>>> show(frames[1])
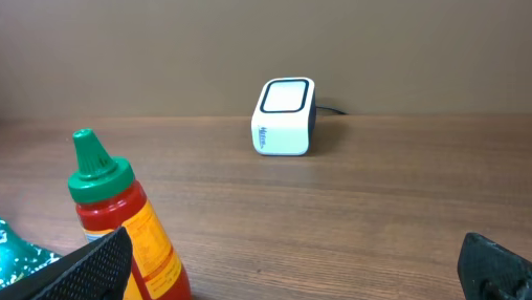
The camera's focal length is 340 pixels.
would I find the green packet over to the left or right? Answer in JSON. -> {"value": "left"}
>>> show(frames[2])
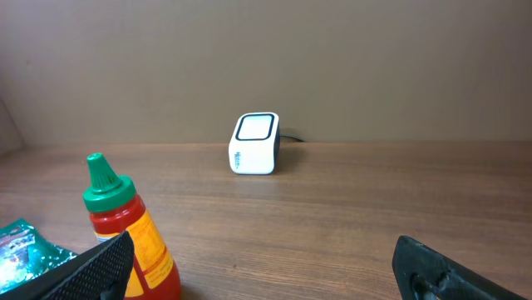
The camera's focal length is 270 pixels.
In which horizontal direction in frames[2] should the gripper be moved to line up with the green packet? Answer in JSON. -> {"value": "left"}
